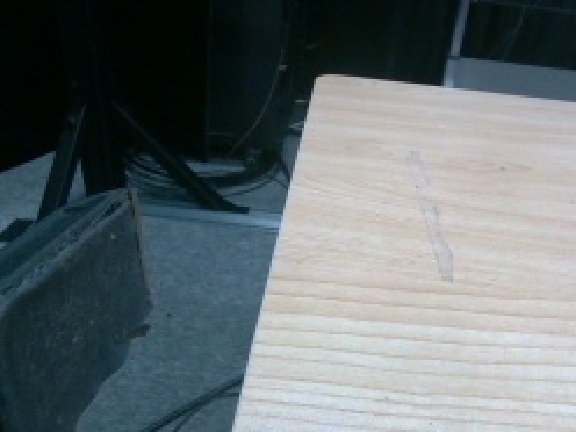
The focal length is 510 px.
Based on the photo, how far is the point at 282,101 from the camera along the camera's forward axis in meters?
1.641

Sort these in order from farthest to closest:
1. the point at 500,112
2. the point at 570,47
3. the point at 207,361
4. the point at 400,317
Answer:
the point at 570,47, the point at 207,361, the point at 500,112, the point at 400,317

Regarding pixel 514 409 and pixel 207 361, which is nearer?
pixel 514 409

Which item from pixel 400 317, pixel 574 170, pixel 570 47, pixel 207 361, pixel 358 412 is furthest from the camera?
pixel 570 47

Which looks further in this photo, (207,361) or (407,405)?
(207,361)

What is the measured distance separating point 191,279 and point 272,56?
28.38 inches

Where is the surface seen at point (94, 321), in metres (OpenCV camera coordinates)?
(-0.028, 0.015, 0.077)

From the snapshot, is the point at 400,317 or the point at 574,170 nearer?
the point at 400,317

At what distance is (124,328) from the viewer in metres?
0.085

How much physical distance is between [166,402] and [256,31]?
104.7cm

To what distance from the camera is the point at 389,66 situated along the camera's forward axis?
5.439 ft

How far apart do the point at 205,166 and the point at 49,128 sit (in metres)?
0.458

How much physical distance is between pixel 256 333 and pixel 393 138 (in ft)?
0.751

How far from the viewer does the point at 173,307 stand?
115.6 cm

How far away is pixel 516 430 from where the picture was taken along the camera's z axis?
0.163 metres

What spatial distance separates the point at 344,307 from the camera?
214 mm

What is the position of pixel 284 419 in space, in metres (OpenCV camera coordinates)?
(-0.001, 0.066, 0.168)

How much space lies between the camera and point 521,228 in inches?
10.75

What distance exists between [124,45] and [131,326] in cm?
155.1

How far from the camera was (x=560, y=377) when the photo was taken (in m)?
0.183

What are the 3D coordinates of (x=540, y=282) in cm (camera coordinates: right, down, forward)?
(12.1, 3.2, 23.2)

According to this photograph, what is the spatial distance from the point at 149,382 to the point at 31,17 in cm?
95.3

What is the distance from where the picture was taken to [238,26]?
149.2 centimetres
